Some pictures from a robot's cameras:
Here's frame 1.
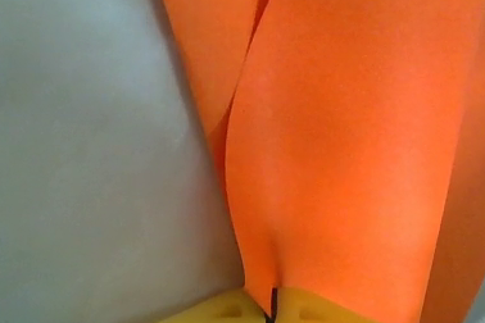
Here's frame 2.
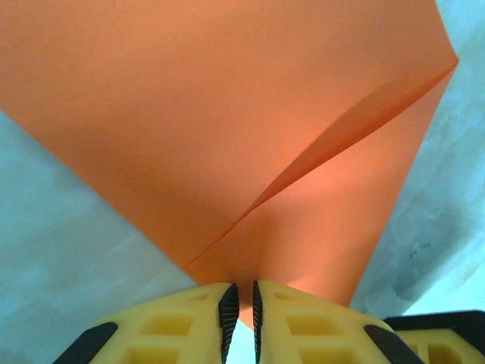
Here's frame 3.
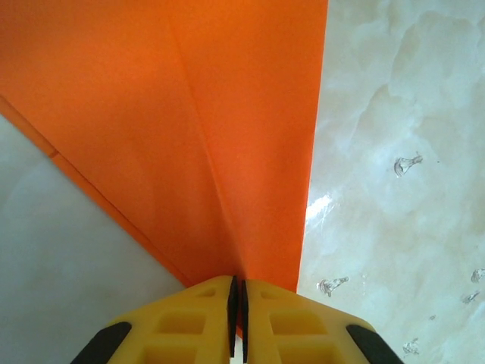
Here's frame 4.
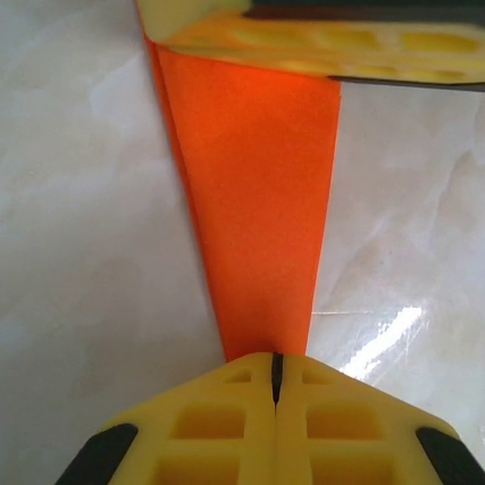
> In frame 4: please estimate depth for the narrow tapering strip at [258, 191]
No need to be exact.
about 4 inches
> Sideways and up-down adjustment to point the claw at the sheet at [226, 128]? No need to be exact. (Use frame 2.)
0 inches to the left and 2 inches up
